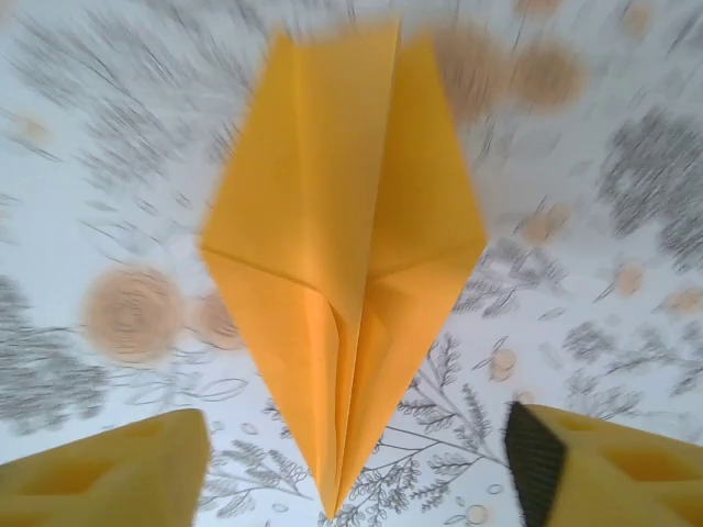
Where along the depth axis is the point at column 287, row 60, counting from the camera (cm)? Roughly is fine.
approx. 18 cm

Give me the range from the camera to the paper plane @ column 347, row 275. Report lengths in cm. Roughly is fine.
approx. 17 cm

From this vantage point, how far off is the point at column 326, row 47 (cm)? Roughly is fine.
approx. 18 cm

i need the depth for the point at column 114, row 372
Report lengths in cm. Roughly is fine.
approx. 18 cm

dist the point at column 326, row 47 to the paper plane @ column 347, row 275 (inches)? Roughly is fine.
approx. 4 in

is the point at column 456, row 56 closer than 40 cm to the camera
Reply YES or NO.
YES

